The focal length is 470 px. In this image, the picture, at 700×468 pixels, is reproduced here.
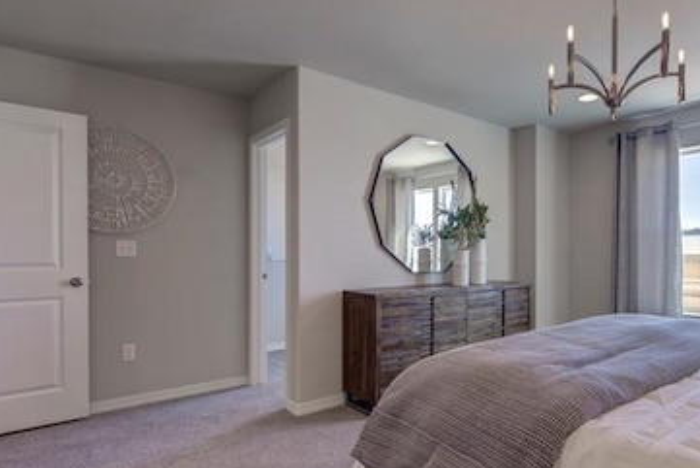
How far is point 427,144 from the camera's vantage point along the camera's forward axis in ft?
13.3

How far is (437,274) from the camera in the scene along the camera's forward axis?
4078 mm

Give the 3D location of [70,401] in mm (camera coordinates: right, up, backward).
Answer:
(-1738, -1111, -3521)

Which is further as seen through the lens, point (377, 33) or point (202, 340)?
point (202, 340)

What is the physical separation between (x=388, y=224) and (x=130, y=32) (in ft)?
6.49

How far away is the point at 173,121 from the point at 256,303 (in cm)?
154

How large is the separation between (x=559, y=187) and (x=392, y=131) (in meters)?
1.95

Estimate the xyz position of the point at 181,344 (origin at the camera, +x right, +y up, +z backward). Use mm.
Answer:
(-1231, -879, -4025)

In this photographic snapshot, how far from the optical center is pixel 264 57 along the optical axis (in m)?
3.38

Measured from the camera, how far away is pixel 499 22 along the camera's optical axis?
2.58m

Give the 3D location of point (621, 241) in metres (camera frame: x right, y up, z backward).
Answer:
(2.52, -0.06, -3.94)

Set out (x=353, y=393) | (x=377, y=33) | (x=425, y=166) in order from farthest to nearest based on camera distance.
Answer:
(x=425, y=166) > (x=353, y=393) > (x=377, y=33)

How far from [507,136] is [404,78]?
62.7 inches

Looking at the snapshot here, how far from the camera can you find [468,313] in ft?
11.9

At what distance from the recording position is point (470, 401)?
1368 mm

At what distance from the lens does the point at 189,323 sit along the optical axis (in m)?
4.06

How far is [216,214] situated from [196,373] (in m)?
1.28

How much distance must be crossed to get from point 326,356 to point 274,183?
2.88 meters

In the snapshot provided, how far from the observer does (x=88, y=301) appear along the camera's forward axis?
12.0 feet

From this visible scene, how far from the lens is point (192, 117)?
414 centimetres

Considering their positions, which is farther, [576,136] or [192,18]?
[576,136]

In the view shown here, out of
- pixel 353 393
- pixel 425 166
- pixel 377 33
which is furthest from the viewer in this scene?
pixel 425 166
